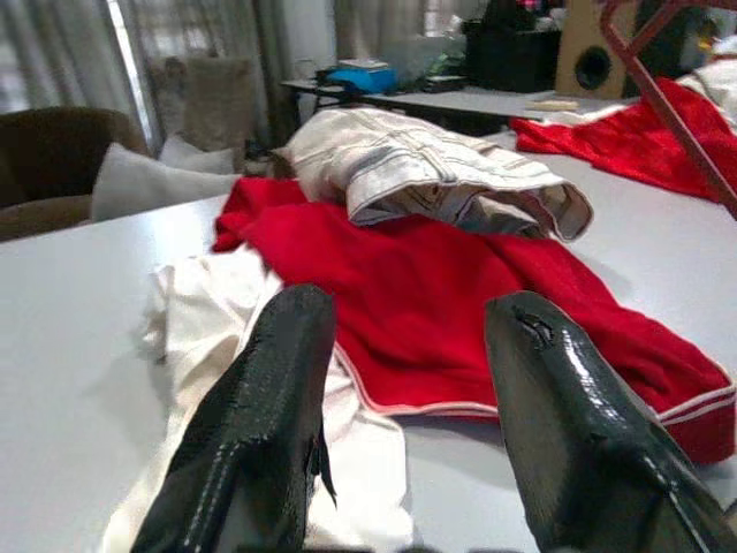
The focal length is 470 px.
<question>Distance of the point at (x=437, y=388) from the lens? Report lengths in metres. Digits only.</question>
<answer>0.294</answer>
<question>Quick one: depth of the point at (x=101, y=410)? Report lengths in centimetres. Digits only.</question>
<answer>31.1</answer>
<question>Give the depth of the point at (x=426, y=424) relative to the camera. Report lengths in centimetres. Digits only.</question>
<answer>28.4</answer>
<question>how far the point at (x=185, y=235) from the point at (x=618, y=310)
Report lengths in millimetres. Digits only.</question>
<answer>482</answer>
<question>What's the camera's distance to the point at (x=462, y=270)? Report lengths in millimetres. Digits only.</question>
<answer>354</answer>
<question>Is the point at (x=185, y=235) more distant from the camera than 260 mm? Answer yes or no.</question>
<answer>Yes</answer>
